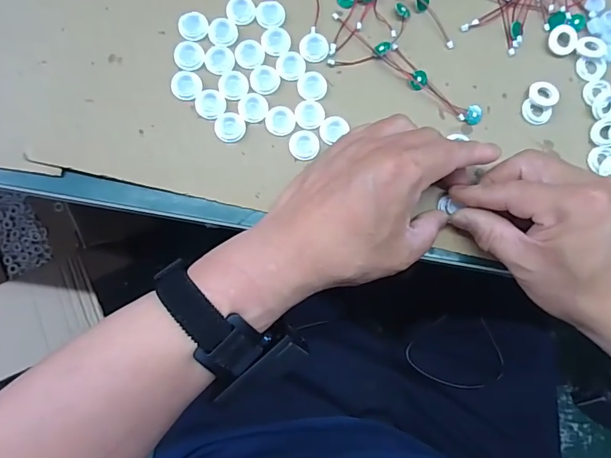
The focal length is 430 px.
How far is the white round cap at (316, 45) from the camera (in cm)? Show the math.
Edges: (314, 30), (314, 63)
True size ≈ 2.6 cm
Size in the image = 63 - 30 = 33 px
Distance = focal length × true size / size in the image = 430 × 2.6 / 33 = 33.9 cm
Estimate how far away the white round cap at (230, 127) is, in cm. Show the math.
Edges: (213, 127), (246, 127)
True size ≈ 2.5 cm
Size in the image = 246 - 213 = 33 px
Distance = focal length × true size / size in the image = 430 × 2.5 / 33 = 32.6 cm
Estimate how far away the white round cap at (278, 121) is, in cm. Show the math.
Edges: (264, 121), (296, 121)
True size ≈ 2.4 cm
Size in the image = 296 - 264 = 32 px
Distance = focal length × true size / size in the image = 430 × 2.4 / 32 = 32.2 cm
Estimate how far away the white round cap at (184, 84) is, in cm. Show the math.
Edges: (170, 86), (202, 86)
True size ≈ 2.5 cm
Size in the image = 202 - 170 = 32 px
Distance = focal length × true size / size in the image = 430 × 2.5 / 32 = 33.6 cm
